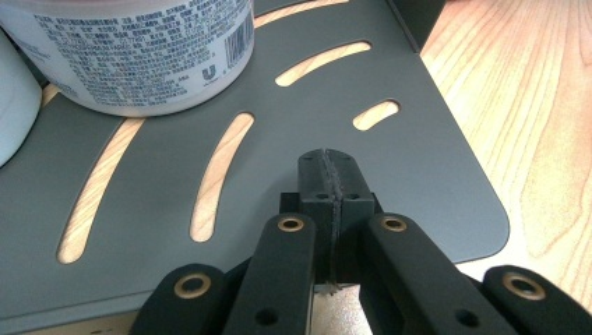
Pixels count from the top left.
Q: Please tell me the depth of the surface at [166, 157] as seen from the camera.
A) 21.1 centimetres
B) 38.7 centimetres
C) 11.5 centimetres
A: C) 11.5 centimetres
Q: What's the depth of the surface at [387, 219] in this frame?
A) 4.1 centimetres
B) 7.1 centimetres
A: B) 7.1 centimetres
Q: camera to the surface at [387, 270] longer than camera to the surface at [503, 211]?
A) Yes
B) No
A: B) No
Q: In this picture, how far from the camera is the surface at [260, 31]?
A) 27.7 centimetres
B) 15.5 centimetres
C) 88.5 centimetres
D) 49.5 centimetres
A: B) 15.5 centimetres
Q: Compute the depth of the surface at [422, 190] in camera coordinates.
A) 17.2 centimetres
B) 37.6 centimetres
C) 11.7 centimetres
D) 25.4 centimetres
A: C) 11.7 centimetres
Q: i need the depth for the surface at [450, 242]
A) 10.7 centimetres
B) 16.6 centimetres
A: A) 10.7 centimetres
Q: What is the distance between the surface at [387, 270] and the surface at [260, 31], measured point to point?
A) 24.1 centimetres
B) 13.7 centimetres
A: B) 13.7 centimetres
